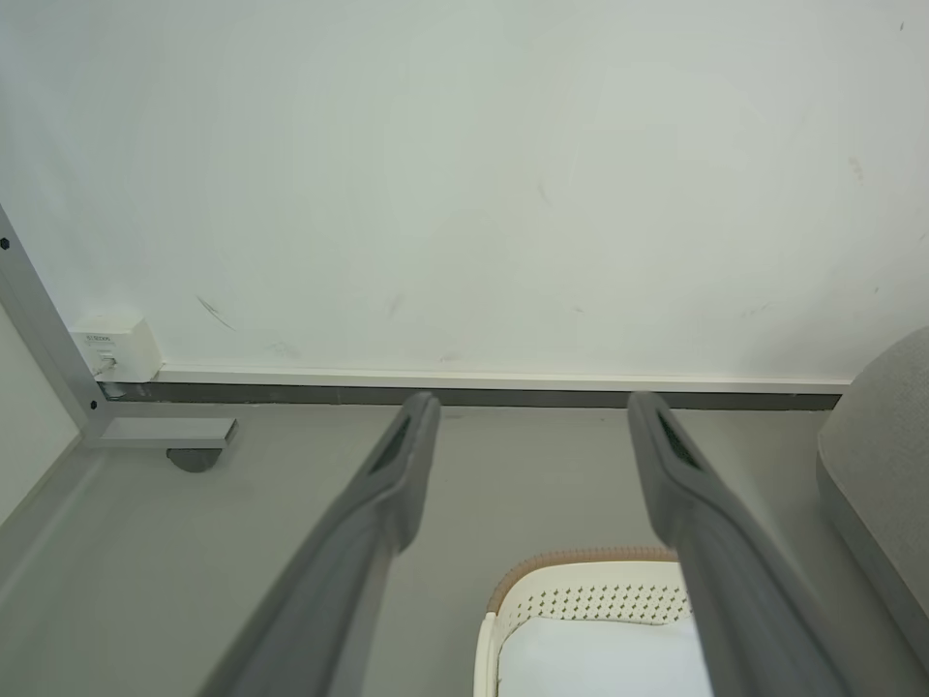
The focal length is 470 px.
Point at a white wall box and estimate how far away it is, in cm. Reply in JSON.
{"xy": [117, 349], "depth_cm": 66.9}
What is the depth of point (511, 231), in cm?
65.9
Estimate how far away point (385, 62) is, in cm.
53.0
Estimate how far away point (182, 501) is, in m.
0.638
